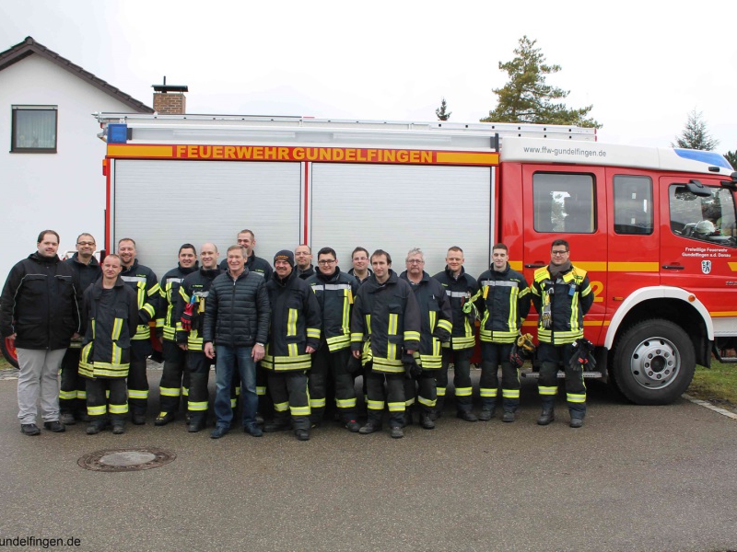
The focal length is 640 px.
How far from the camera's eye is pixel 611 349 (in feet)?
22.4

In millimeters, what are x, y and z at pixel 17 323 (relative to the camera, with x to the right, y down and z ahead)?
(-3126, 422, 5699)

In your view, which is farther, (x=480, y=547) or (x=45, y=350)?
(x=45, y=350)

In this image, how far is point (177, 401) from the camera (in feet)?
20.2

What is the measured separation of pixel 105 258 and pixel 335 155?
240cm

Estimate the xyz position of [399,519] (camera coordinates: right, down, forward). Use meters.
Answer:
(0.19, 1.50, 3.91)

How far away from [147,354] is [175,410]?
1.99 ft

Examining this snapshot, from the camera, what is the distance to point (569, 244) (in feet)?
21.3

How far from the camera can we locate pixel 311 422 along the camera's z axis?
19.8 ft

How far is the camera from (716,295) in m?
6.71

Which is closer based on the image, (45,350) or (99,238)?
(45,350)

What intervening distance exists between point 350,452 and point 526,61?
2782cm

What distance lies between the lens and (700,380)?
328 inches

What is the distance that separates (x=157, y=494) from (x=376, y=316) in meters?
2.31

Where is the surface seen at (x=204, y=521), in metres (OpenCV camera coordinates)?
(-0.99, 1.49, 3.87)

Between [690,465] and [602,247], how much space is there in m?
2.39

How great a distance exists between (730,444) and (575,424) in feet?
4.22

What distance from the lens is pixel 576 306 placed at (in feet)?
19.8

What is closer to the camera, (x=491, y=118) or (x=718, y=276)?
(x=718, y=276)

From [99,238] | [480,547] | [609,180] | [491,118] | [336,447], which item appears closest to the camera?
[480,547]

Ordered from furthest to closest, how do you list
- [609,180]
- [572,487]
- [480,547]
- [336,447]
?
[609,180]
[336,447]
[572,487]
[480,547]

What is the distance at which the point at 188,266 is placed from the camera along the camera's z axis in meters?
6.09

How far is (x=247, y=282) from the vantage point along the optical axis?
564 centimetres
